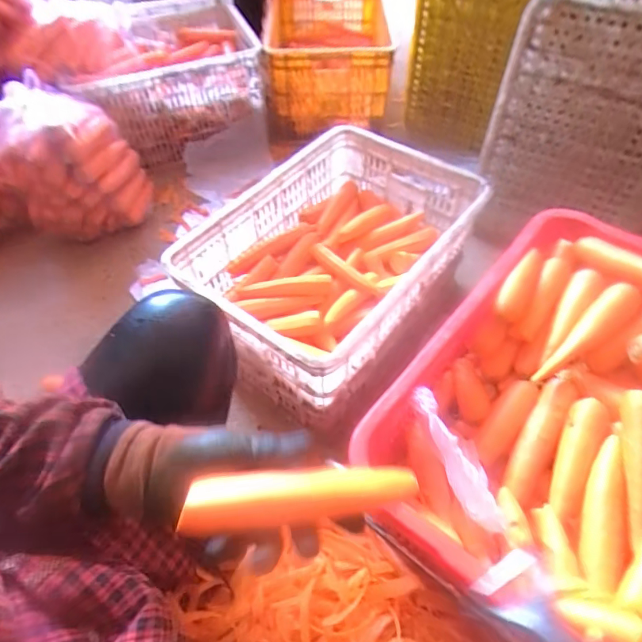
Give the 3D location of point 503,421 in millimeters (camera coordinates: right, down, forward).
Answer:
(267, 148, 666)

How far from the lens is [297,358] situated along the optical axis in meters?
0.626

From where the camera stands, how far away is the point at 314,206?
3.206 ft

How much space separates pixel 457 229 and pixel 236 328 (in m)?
0.410

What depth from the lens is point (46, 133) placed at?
0.903 metres

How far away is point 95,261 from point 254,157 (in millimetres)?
668

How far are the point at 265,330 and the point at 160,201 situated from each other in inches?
30.59

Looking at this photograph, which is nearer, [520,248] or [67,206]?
[520,248]

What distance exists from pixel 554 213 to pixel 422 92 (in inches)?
32.56

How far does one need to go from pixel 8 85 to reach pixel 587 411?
127.1 cm

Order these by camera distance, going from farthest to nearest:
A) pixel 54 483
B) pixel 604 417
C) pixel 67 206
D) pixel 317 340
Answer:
pixel 67 206 > pixel 317 340 > pixel 604 417 > pixel 54 483

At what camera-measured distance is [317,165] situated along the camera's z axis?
0.964 metres

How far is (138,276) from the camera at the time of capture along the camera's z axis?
1092 mm

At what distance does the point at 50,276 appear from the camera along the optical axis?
1065 millimetres

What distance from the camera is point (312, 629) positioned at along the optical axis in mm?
592

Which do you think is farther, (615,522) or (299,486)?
(615,522)

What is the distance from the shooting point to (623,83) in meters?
0.811

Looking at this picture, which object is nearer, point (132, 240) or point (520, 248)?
point (520, 248)

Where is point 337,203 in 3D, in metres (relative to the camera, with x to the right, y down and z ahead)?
(0.036, -0.258, 0.996)

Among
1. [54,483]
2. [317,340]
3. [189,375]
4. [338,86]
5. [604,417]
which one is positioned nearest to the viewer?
[54,483]

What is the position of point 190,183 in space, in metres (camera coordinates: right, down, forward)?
(-0.359, -0.379, 1.249)

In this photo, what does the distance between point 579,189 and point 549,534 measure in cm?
74.1

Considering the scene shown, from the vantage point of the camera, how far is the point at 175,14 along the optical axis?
136.8cm
